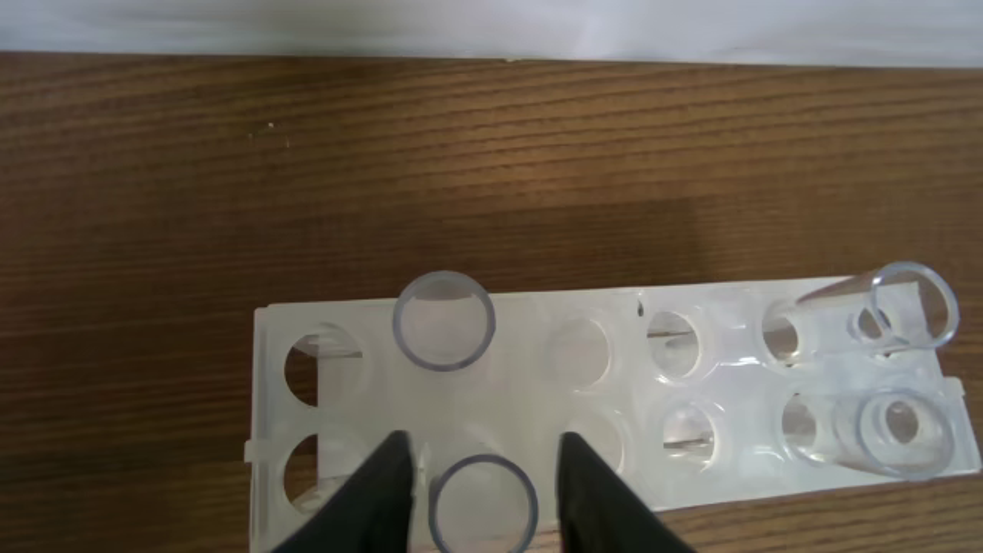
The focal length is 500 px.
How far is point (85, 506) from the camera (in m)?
0.18
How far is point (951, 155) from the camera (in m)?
0.28
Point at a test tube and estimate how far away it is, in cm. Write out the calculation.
Location: (885, 312)
Edges: (855, 277), (864, 352)
Size in pixels = √((864 − 855)² + (352 − 277)²) = 76 px
Physical size ≈ 2.2 cm
Distance = focal length × physical size ÷ size in pixels = 500 × 2.2 ÷ 76 = 14.5 cm
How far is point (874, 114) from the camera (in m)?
0.28
